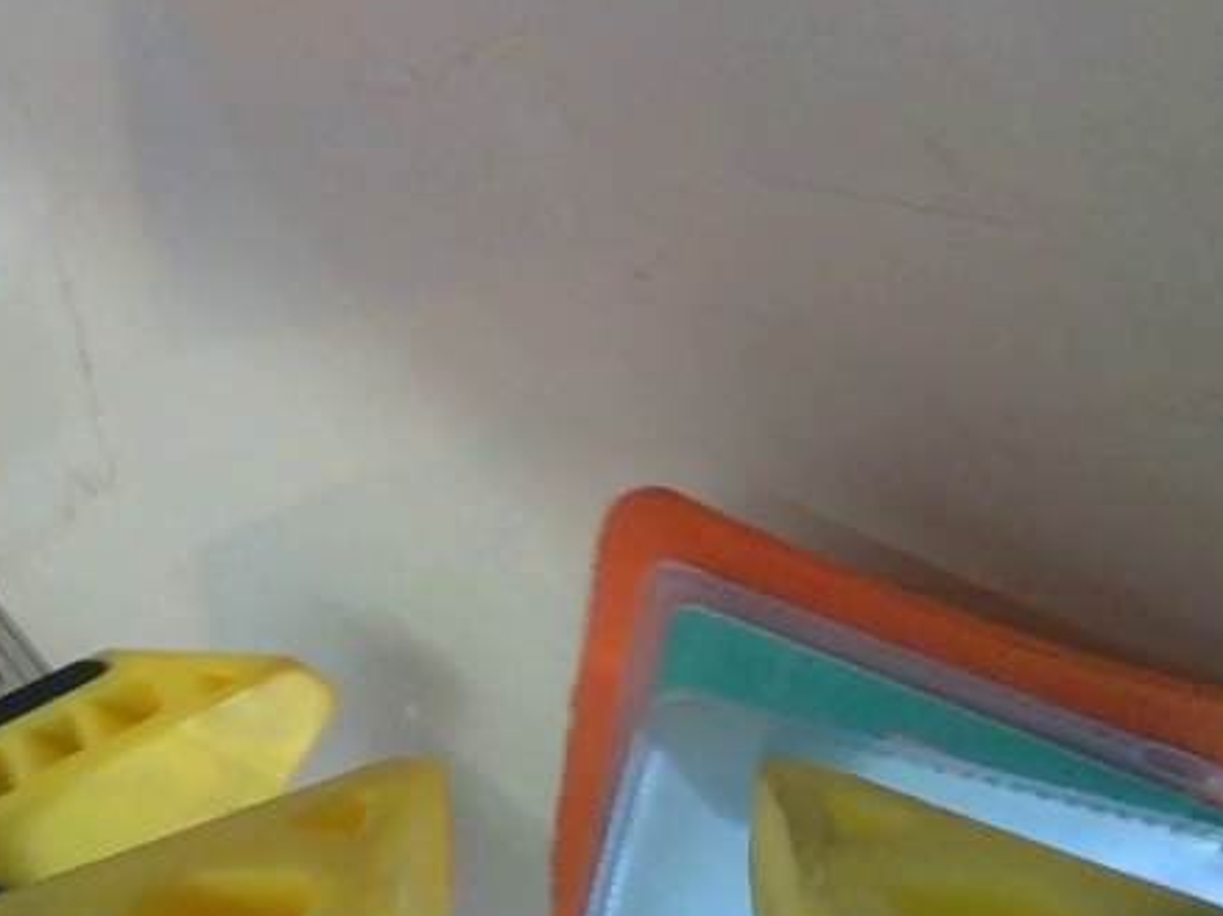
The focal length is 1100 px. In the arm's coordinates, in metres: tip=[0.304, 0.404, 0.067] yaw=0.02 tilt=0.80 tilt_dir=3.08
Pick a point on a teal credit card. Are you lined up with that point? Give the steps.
Teal credit card: at (716, 654)
Spot straight below the gripper: (763, 694)
Gap right in the picture ≈ -0.005 m
Gap up in the picture ≈ 0.003 m
Picture right, in the arm's axes = (cos(yaw), sin(yaw)) = (cos(0.02), sin(0.02)) = (1.000, 0.020)
Picture up, in the arm's axes = (-sin(yaw), cos(yaw)) = (-0.020, 1.000)
Move = gap right × picture right + gap up × picture up = -0.005 × (1.000, 0.020) + 0.003 × (-0.020, 1.000) = (-0.005, 0.003) m
New position = tip + move = (0.304, 0.404) + (-0.005, 0.003) = (0.299, 0.407) m
Length of the move = √((-0.005)² + 0.003²) = 0.006 m
Lined up (within 0.02 m)? 0.006 < 0.02, so yes
